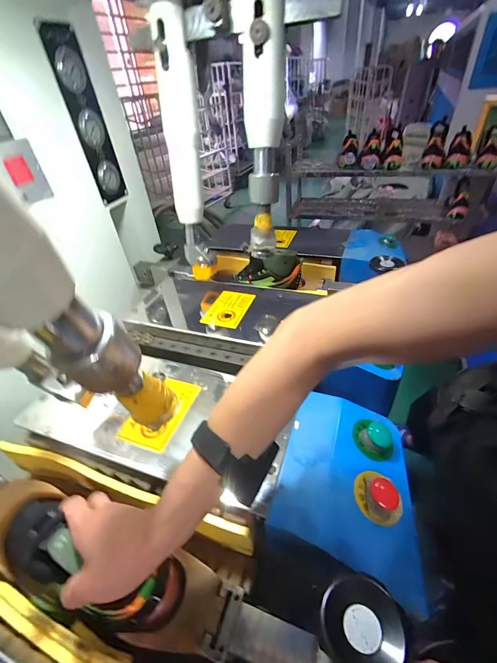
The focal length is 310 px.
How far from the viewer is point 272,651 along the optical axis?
283mm

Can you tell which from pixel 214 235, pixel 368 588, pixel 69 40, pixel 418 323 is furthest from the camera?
pixel 214 235

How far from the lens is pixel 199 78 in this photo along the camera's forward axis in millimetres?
583

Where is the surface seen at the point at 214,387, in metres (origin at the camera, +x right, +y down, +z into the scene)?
(-0.055, 0.090, 0.492)

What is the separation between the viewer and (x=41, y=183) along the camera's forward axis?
0.60 m

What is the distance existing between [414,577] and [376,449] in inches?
5.28

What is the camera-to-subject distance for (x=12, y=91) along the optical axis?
0.54 metres

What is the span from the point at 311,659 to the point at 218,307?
53.3 centimetres

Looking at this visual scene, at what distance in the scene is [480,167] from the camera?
1.39 meters

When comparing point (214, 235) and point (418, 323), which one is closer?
point (418, 323)

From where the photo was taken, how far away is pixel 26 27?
1.746 ft

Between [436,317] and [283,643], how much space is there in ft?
1.08

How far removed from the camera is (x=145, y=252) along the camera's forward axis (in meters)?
0.92

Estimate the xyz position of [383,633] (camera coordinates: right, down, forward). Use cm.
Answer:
(11.2, 25.0, 25.3)

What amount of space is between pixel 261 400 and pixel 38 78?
0.74 metres

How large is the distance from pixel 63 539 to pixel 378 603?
300mm

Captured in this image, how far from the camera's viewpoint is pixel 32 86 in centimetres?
56.6

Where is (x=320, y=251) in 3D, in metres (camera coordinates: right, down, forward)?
(0.351, -0.392, 1.496)

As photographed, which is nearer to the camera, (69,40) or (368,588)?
(368,588)

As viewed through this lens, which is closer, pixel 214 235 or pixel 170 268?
pixel 170 268

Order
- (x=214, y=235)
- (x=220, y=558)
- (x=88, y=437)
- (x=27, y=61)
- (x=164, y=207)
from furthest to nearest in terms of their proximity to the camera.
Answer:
1. (x=214, y=235)
2. (x=164, y=207)
3. (x=27, y=61)
4. (x=88, y=437)
5. (x=220, y=558)

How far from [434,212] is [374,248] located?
1.05 m

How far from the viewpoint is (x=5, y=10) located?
1.615 feet
